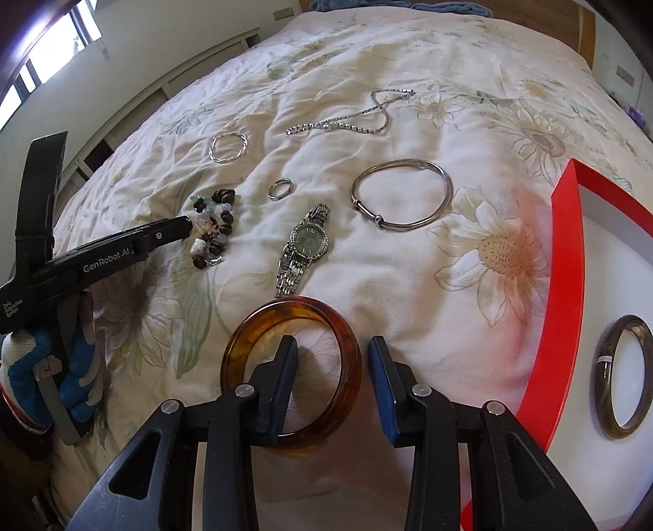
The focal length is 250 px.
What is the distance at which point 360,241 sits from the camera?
0.481 ft

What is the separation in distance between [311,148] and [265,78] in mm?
286

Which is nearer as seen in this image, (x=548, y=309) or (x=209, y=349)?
(x=548, y=309)

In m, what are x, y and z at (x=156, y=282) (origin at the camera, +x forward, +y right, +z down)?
(0.165, -0.141, 0.003)

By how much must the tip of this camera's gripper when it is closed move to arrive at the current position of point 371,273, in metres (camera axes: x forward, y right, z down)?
(0.003, 0.019, -0.039)

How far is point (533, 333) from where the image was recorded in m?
0.10

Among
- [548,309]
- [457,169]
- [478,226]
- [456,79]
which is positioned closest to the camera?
[548,309]

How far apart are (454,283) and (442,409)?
71 millimetres

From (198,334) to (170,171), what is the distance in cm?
18.5

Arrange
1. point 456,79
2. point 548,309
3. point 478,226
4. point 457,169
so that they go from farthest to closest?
point 456,79
point 457,169
point 478,226
point 548,309

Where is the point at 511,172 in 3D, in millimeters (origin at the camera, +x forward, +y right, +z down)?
(131, 123, -73)

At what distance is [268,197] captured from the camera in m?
0.18

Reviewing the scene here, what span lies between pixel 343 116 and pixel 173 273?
0.670ft

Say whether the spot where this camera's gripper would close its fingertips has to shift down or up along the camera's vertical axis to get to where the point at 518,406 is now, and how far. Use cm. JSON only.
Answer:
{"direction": "down", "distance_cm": 2.3}

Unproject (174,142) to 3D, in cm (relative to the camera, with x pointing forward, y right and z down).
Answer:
(25.4, -21.4, -18.4)

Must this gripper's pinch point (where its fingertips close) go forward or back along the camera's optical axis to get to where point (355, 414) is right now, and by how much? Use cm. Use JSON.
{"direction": "back", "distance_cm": 2.9}

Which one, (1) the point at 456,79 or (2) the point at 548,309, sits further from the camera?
(1) the point at 456,79

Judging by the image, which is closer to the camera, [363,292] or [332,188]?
[363,292]

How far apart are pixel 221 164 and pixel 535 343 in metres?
0.27

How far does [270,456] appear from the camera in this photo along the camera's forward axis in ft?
0.31

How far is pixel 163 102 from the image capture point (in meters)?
0.95

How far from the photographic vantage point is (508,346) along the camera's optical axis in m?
0.10

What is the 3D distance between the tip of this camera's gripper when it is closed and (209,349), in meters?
0.07

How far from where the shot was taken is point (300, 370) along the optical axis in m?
0.11

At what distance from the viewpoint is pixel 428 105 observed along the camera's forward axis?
19.3 centimetres

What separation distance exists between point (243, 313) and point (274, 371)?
2.40 inches

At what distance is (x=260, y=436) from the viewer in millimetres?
56
